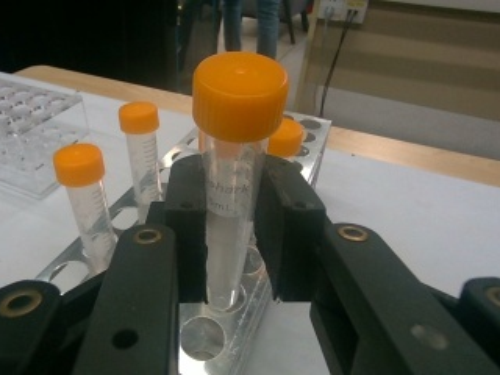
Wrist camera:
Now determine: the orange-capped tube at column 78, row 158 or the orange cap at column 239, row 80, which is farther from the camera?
the orange-capped tube
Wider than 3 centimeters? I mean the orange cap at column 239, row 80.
no
